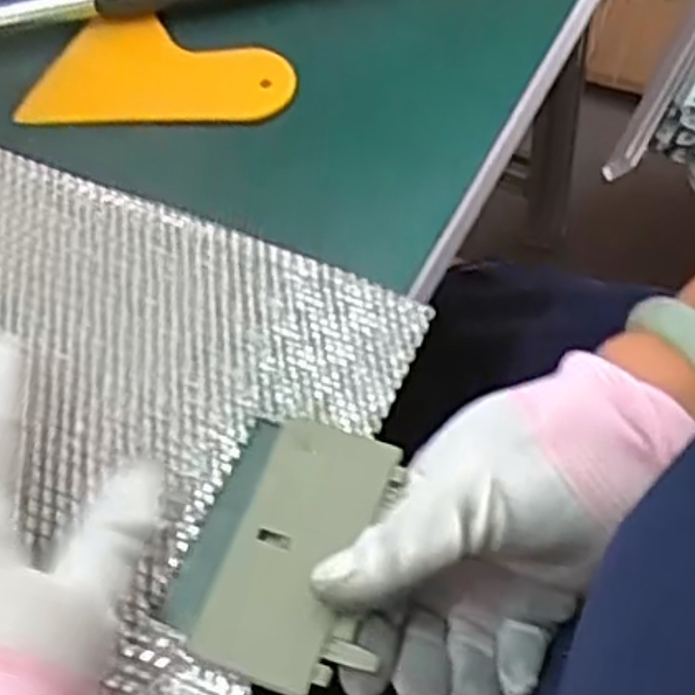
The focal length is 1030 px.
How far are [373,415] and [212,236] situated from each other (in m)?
0.093

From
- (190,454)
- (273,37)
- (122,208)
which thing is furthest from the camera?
(273,37)

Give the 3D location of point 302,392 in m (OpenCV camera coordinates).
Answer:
(-0.015, 0.016, 0.364)

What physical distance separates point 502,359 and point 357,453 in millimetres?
180

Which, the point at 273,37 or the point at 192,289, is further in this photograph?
the point at 273,37

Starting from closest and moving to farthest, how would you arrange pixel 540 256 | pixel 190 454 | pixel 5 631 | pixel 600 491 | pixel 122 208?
pixel 5 631 → pixel 600 491 → pixel 190 454 → pixel 122 208 → pixel 540 256

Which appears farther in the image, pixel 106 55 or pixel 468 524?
pixel 106 55

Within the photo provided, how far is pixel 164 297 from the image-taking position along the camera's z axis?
384mm

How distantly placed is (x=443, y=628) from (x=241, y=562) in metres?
0.071

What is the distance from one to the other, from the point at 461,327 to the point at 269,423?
7.14 inches

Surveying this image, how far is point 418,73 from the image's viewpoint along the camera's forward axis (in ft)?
1.565

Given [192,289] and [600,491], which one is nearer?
[600,491]

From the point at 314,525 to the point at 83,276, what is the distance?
0.429ft

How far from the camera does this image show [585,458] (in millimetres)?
305

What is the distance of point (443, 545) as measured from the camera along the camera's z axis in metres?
0.307

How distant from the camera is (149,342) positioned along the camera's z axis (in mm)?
376

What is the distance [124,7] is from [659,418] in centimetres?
29.3

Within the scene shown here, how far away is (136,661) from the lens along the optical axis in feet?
1.064

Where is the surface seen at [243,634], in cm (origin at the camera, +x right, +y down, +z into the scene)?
(-3.2, 8.9, 32.0)

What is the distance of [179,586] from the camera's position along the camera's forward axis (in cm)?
34.0

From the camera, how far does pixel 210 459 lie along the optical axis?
354 millimetres

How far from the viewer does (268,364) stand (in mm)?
370

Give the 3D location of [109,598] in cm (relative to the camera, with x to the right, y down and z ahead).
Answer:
(-6.9, 7.3, 30.5)
